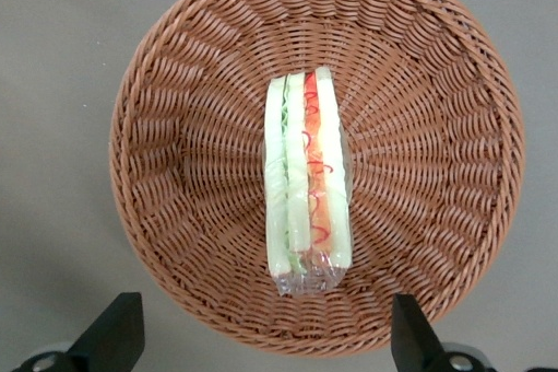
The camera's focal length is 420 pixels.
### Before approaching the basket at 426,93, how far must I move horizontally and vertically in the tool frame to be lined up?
right: 11.1 cm, up: 7.9 cm

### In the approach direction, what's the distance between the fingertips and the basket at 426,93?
about 18.3 cm

